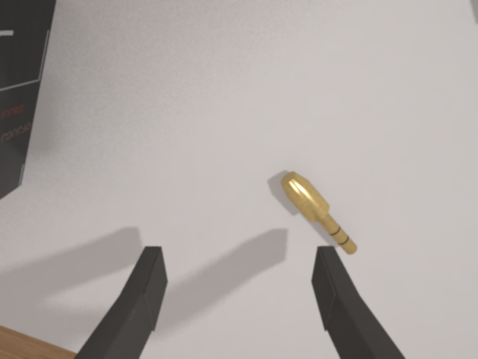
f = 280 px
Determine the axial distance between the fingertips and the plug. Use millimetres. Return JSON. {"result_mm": 11}
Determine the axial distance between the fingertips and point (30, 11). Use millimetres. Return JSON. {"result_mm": 15}
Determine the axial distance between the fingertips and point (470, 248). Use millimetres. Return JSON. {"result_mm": 19}
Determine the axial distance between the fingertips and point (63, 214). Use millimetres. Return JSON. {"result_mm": 26}
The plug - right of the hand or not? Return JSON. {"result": true}
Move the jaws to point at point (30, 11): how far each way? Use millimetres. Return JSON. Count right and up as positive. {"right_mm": -65, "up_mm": 94}
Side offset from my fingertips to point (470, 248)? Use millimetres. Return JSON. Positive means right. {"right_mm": 118}
